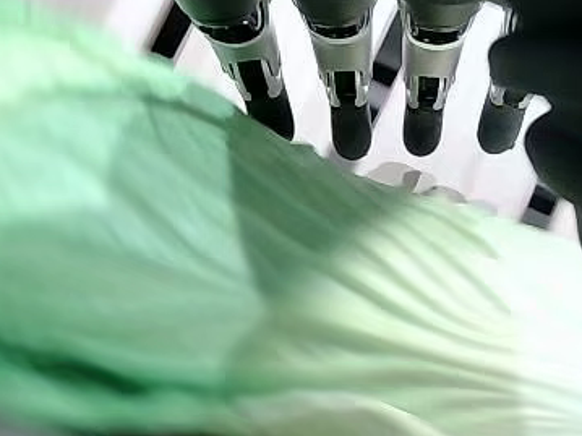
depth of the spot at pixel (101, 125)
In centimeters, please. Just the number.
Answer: 13.7
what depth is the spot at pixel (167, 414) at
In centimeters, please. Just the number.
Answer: 12.4
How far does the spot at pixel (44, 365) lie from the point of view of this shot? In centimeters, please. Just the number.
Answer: 12.6
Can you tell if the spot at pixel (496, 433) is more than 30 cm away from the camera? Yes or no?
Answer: no
